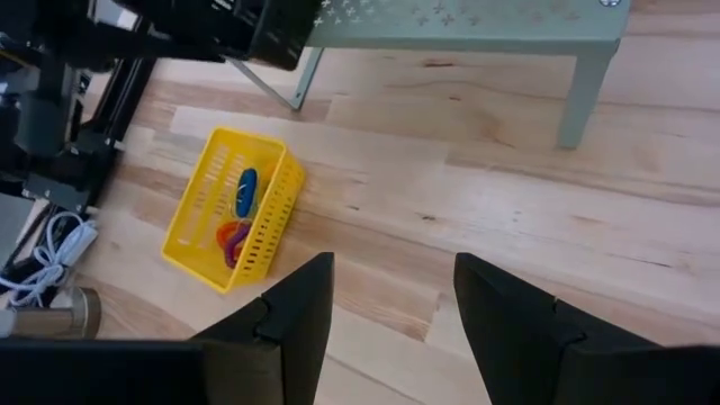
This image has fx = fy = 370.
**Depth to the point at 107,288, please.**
Depth: 501 millimeters.

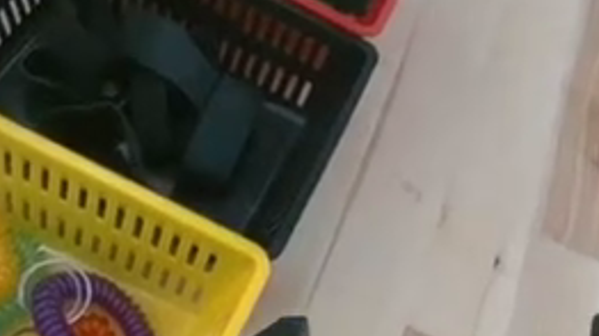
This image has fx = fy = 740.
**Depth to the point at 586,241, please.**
Depth: 366 millimeters.

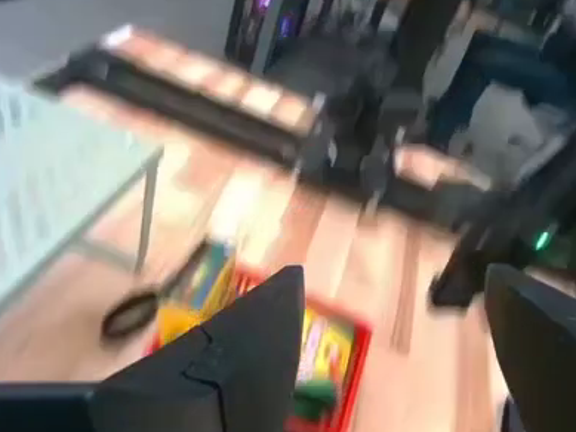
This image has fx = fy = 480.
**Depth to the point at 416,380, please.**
Depth: 455 millimeters.

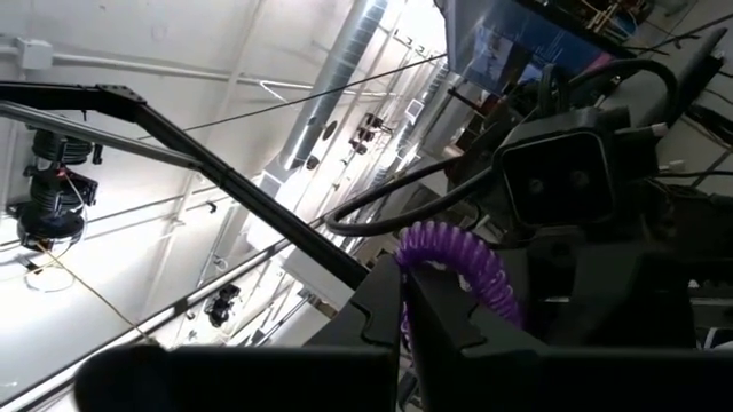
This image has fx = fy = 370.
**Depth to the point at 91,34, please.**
Depth: 1825 millimeters.

